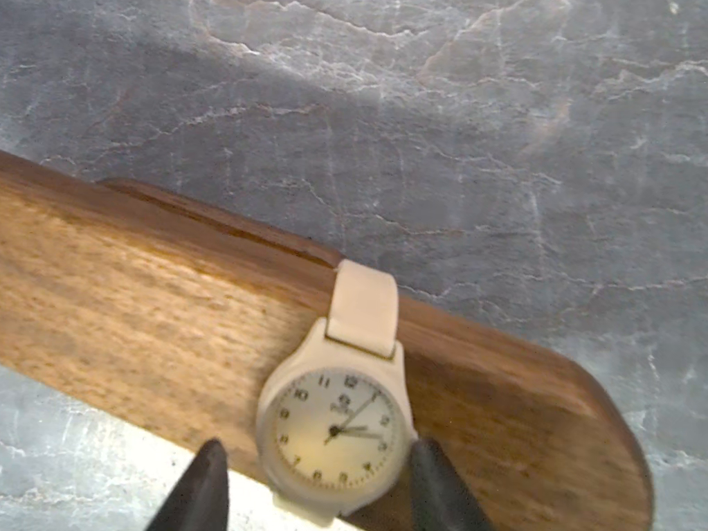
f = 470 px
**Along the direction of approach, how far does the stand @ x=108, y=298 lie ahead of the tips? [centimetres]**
About 2.3 centimetres along the axis.

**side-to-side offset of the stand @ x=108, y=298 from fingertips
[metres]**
Just about 0.048 metres to the left.

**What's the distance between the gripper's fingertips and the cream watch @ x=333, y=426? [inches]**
Roughly 0.6 inches.

